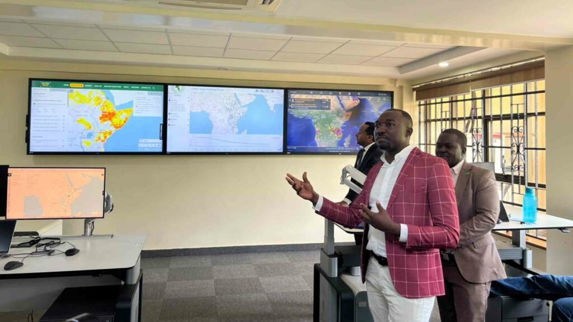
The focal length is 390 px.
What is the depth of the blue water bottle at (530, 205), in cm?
300.6
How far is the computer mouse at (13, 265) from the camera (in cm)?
199.4
